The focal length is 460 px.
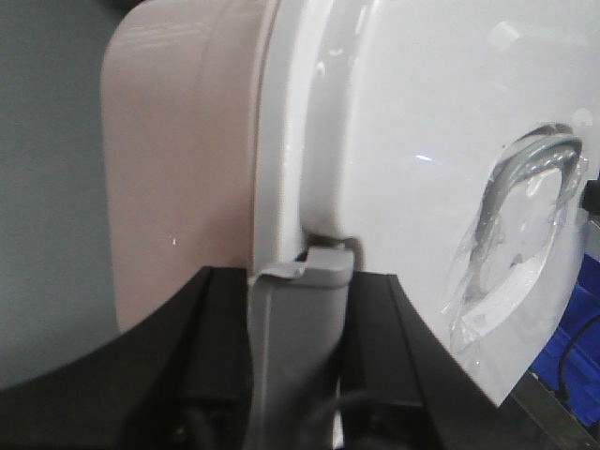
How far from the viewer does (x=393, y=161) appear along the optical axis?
117mm

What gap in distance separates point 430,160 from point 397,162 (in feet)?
0.062

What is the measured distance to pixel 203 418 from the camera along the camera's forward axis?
73mm

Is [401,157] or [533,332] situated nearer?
[401,157]

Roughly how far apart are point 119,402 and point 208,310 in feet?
0.106

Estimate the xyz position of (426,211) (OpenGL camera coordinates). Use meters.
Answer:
(0.042, -0.002, -0.142)

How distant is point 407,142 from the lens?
0.120m

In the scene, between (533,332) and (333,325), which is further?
(533,332)

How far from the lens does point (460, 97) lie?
13.4cm

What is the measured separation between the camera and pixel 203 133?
0.120 metres

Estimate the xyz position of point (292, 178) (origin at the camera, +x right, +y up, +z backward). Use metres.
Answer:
(0.001, 0.006, -0.109)

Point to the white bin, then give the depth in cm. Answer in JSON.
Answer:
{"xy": [402, 140], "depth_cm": 11.8}

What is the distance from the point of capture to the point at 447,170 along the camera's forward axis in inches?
5.67

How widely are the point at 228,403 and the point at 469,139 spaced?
0.371ft

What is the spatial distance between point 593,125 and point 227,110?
0.647ft

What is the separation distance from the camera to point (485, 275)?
0.693 ft

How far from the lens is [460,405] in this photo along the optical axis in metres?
0.068

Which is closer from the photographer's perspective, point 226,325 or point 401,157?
point 226,325
